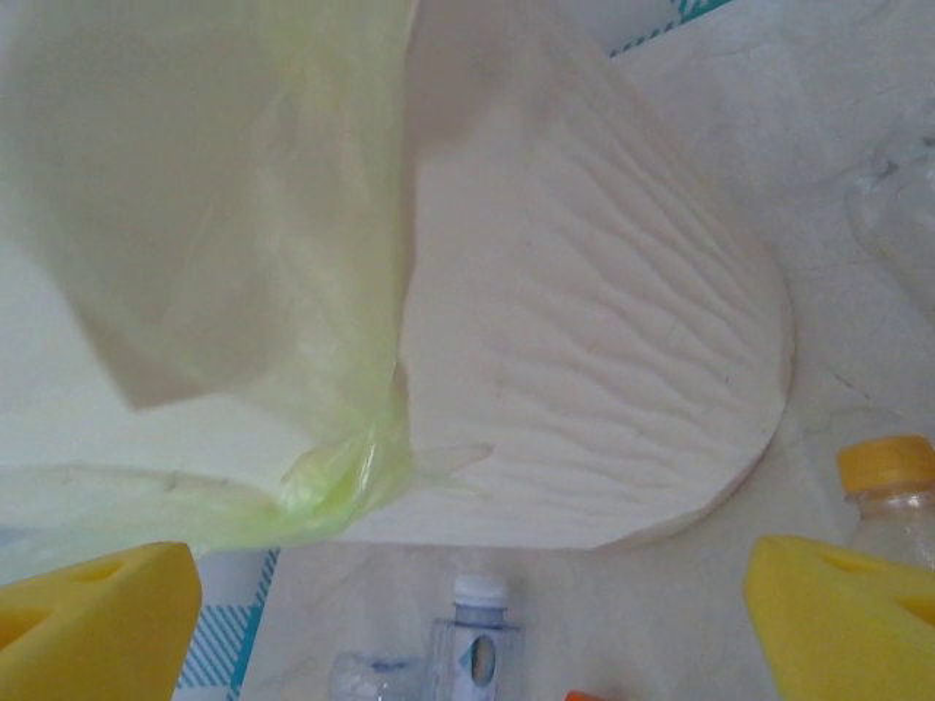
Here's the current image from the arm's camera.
Q1. Would a block dropped immediately to the image-right of the orange-cap bottle near x=887, y=473 crowd the space between the orange-cap bottle near x=887, y=473 and the white cap near x=475, y=590?
(1) yes (2) no
A1. 2

Q2. From the camera's view, to catch the white cap near x=475, y=590 before it topples sideways into the orange-cap bottle near x=887, y=473, put the support on its right or left side?
(1) left (2) right
A2. 2

Q3. If you spun the picture half a turn, which of the white cap near x=475, y=590 or the orange-cap bottle near x=887, y=473 would sit higher in the frame?
(1) the orange-cap bottle (2) the white cap
A3. 2

